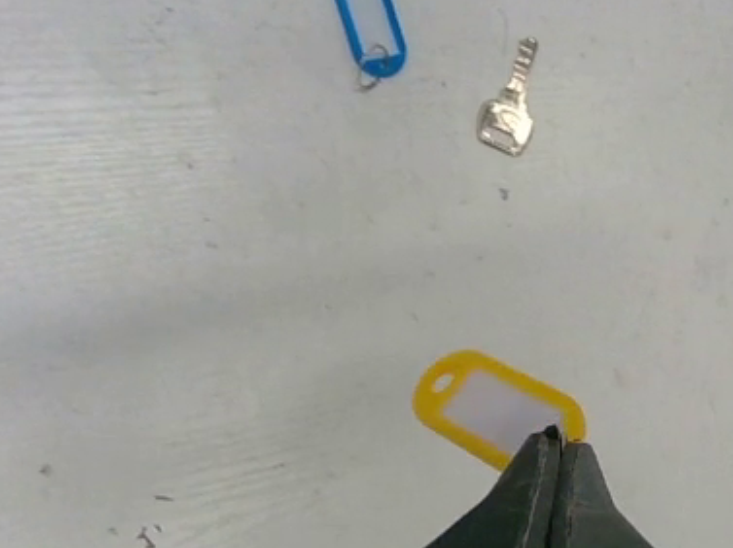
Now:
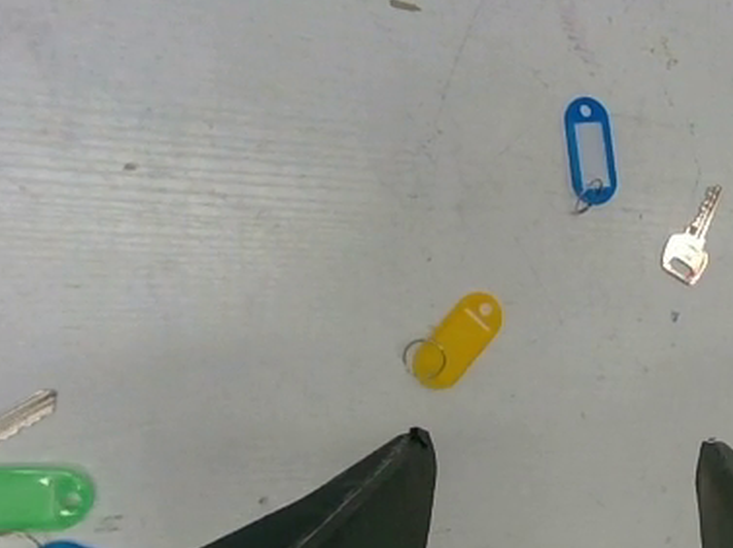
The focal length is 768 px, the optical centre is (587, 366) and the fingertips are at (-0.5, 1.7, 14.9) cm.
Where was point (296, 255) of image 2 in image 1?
[14, 182]
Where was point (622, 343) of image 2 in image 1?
[446, 232]
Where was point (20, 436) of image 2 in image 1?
out of view
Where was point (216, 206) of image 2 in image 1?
out of view
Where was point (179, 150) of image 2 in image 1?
out of view
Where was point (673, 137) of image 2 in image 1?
out of view
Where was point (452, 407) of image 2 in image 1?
[250, 330]
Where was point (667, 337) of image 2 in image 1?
[500, 217]
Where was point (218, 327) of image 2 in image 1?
out of view
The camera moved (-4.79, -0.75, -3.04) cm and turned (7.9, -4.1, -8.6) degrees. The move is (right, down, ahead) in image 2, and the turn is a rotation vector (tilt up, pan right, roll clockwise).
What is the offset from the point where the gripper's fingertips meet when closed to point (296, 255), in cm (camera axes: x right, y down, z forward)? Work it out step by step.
In image 1: (14, 182)
Lens distortion: small
Corrected for the turn = (14, 182) rotated by (-7.9, 4.1, 8.6) degrees = (133, 224)
Shift in x = 133 - 296 = -163 px
Pixels from centre = 133 - 587 = -454 px
Depth = (focal length * move right - pixels from centre * move ahead) / shift = (768 * (-4.79) - (-454) * (-3.04)) / (-163) = (-3678.72 - 1380.16) / (-163) = -5058.88 / (-163) = 31.0 cm
Right of the camera = (x - centre x) * depth / focal length = (296 - 587) * 31.0 / 768 = -11.7 cm
Down from the camera = (y - centre y) * depth / focal length = (255 - 366) * 31.0 / 768 = -4.5 cm
From the fingertips = (right, down, depth) - fingertips = (-11.7, -4.5, 31.0) - (-0.5, 1.7, 14.9) = (-11.2, -6.2, 16.1) cm
Between the fingers? no
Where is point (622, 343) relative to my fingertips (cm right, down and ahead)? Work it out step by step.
In image 1: (446, 232)
Lens distortion: small
Corrected for the turn = (446, 232) rotated by (-7.9, 4.1, 8.6) degrees = (517, 325)
Shift in x = 517 - 622 = -105 px
Pixels from centre = 517 - 587 = -70 px
Depth = (focal length * move right - pixels from centre * move ahead) / shift = (768 * (-4.79) - (-70) * (-3.04)) / (-105) = (-3678.72 - 212.8) / (-105) = -3891.52 / (-105) = 37.1 cm
Right of the camera = (x - centre x) * depth / focal length = (622 - 587) * 37.1 / 768 = 1.7 cm
Down from the camera = (y - centre y) * depth / focal length = (343 - 366) * 37.1 / 768 = -1.1 cm
From the fingertips = (right, down, depth) - fingertips = (1.7, -1.1, 37.1) - (-0.5, 1.7, 14.9) = (2.2, -2.8, 22.2) cm
Between the fingers? no
